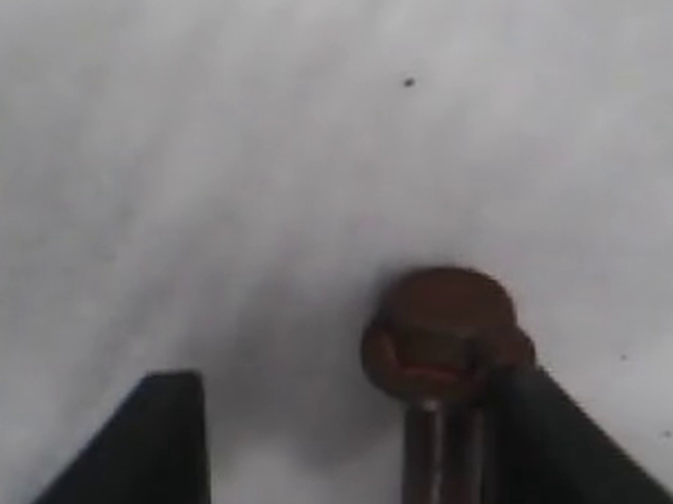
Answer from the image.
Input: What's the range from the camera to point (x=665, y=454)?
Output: 16.1 centimetres
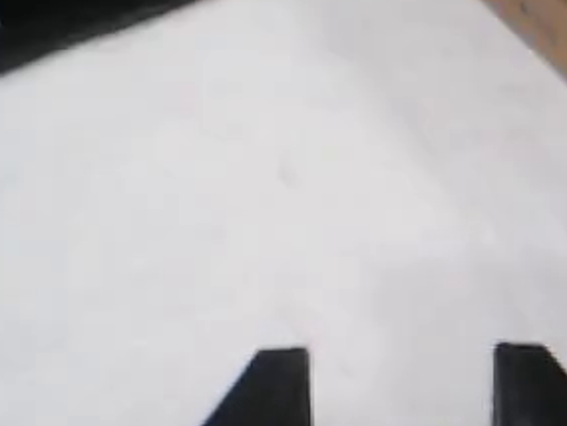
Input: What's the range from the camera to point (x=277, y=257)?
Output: 45.1 centimetres
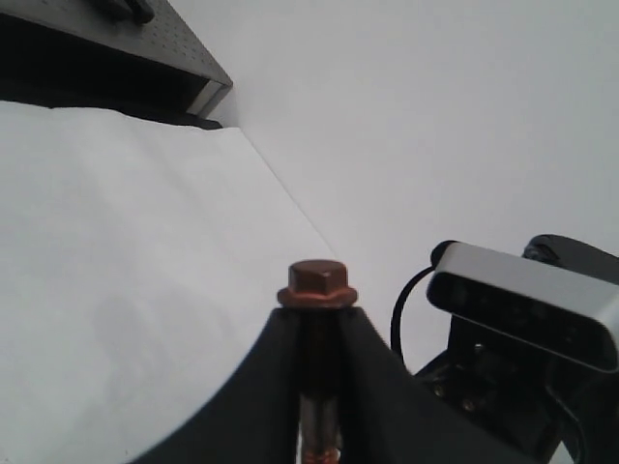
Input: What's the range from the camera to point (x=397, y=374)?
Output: 8.4 centimetres
